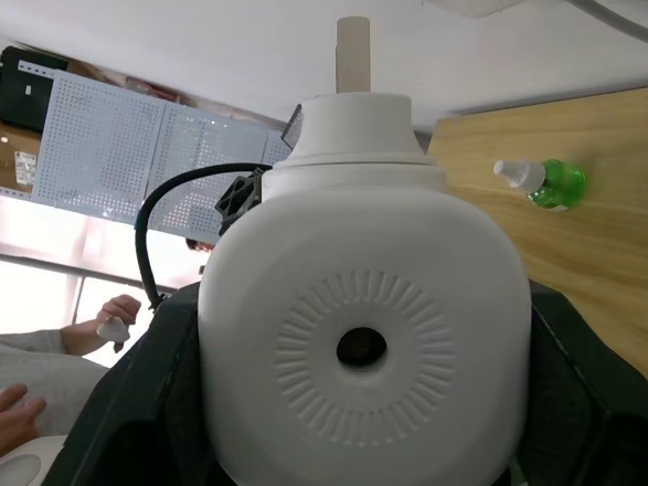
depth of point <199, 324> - 2.9 in
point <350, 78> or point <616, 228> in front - Point <350, 78>
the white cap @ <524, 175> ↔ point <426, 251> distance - 14.0 in
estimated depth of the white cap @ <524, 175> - 15.0 in
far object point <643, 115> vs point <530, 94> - Point <530, 94>
